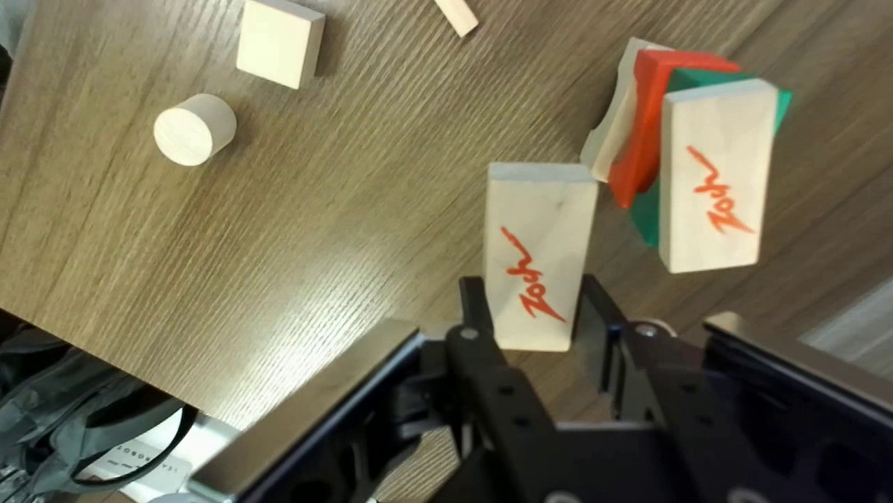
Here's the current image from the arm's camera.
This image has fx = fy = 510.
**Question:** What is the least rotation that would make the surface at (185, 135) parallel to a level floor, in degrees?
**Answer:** 2°

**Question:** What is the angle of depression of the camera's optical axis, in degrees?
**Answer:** 60°

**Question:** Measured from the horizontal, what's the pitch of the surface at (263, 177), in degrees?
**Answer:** 0°

